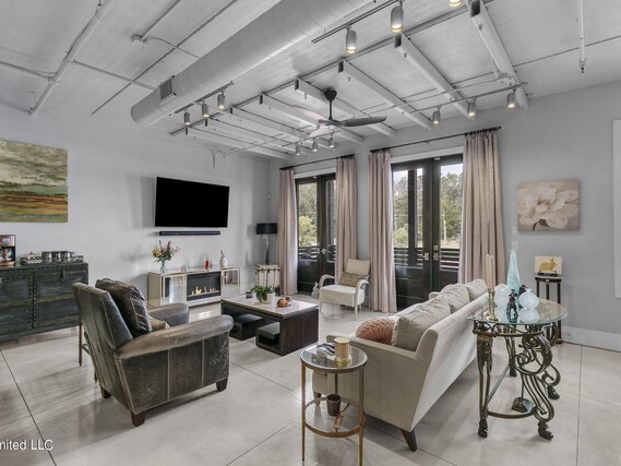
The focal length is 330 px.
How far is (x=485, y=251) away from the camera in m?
4.87

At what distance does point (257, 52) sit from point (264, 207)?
17.9 feet

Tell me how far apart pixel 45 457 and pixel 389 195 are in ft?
17.4

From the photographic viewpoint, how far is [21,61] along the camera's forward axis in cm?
345

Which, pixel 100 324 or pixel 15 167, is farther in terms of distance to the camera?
pixel 15 167

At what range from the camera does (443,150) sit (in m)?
5.40

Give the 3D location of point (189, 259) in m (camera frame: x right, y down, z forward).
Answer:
(-2.41, 0.52, 6.51)

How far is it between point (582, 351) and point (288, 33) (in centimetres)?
480

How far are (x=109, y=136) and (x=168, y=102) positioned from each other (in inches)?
99.1

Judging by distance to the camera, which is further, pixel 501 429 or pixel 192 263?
pixel 192 263

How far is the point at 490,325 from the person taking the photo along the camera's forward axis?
2524 millimetres

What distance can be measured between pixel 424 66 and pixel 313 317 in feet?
10.3

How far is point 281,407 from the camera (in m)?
2.73

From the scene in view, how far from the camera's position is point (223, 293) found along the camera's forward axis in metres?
6.64

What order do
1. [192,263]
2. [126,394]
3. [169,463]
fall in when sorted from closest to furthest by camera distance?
[169,463]
[126,394]
[192,263]

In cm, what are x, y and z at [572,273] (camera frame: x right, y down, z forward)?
(343, 53, 435)

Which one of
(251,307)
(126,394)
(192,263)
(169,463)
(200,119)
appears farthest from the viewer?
(192,263)

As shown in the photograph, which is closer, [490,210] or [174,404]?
[174,404]

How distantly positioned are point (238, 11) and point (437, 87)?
2.41m

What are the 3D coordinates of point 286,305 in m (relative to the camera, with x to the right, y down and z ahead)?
(-0.31, 0.92, 4.19)

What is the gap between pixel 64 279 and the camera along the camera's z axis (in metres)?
4.35

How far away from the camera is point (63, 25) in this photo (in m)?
2.89

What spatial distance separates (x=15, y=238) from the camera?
4510mm
